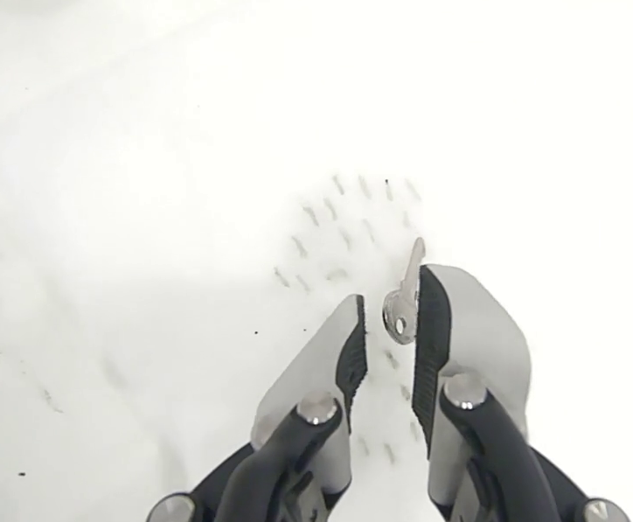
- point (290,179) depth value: 6 in.
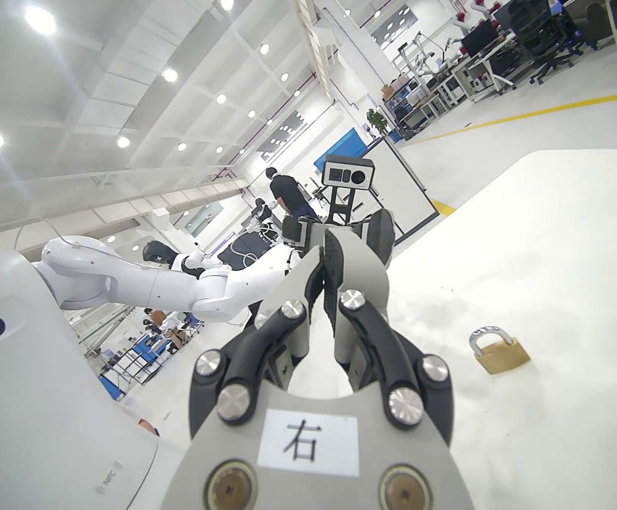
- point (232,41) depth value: 147 in.
